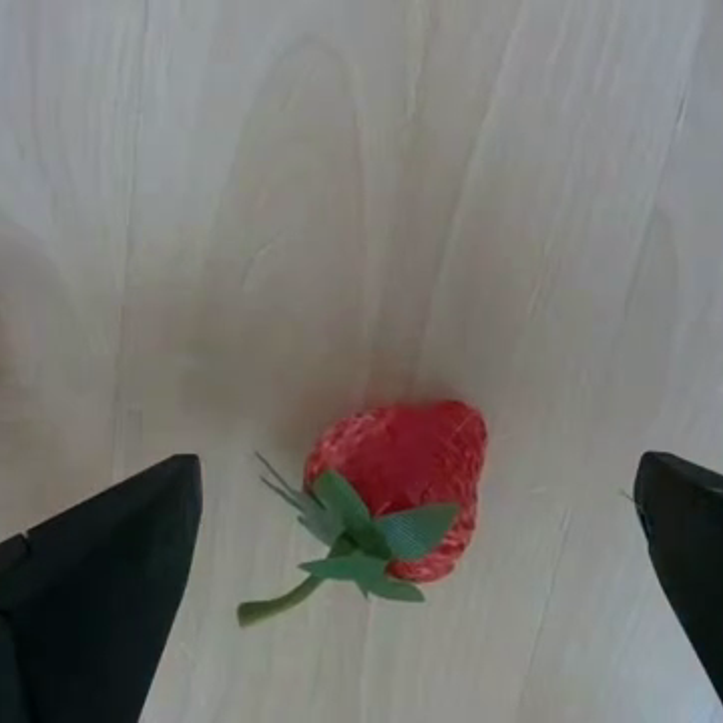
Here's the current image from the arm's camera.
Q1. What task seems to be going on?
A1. Picking up a strawberry

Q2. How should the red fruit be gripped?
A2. Close the fingers gently around its red body, avoiding the leaves and stem.

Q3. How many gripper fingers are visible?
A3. Two black gripper fingers are visible.

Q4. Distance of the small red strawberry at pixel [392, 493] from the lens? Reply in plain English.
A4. The distance between the lens and the small red strawberry at pixel [392, 493] is 0.11 m.

